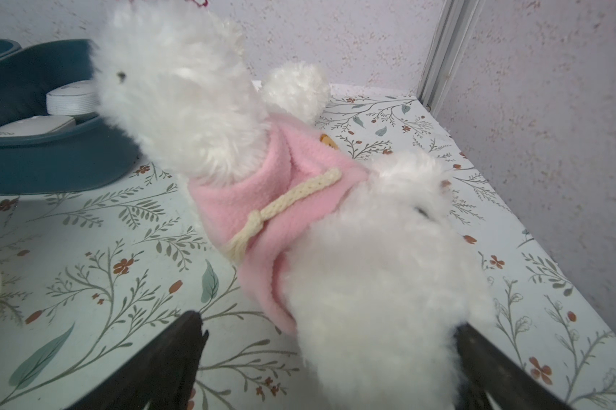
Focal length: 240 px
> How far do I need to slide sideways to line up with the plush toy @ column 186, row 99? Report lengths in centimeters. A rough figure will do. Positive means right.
-5
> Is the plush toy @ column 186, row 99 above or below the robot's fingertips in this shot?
above
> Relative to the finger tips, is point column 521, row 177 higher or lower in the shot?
higher
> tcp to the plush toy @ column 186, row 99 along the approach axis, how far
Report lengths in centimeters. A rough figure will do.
3
